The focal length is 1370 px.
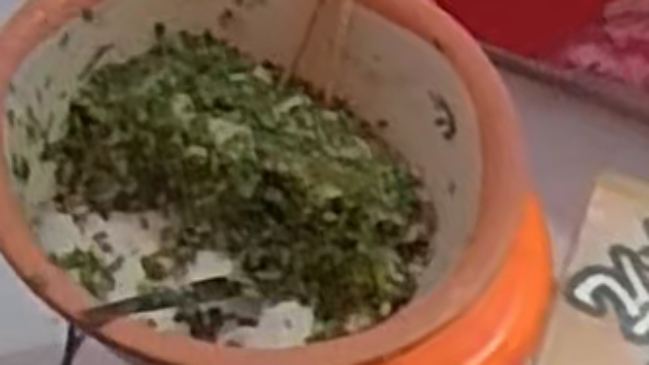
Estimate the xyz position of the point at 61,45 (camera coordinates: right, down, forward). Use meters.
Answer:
(-0.150, -0.079, 0.773)

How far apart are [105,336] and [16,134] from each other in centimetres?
14.5

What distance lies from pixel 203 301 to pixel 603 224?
25.6cm

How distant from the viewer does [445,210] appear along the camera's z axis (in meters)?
0.797

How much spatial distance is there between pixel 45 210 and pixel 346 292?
181 millimetres

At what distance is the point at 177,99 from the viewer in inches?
31.25

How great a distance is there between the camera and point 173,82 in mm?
806

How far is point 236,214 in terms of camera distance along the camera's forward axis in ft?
2.609

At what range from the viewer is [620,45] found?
123.6 cm

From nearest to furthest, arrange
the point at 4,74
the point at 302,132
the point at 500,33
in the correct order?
the point at 4,74
the point at 302,132
the point at 500,33

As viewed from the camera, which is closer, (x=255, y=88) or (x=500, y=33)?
(x=255, y=88)

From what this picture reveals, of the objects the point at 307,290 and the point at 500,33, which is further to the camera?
the point at 500,33

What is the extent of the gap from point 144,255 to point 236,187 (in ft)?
0.224

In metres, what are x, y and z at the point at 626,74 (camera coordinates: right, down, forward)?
(0.268, -0.097, 1.262)

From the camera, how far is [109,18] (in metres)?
0.797

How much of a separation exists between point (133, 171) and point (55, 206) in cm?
5.1

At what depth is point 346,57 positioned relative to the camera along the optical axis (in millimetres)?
835

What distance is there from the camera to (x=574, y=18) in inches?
46.88

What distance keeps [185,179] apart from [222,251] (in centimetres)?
4.7

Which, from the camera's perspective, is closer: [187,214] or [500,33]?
[187,214]

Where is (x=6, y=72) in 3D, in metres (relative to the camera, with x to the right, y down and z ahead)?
(-0.171, -0.059, 0.728)

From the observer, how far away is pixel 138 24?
0.816m

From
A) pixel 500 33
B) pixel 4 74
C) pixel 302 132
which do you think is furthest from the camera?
pixel 500 33
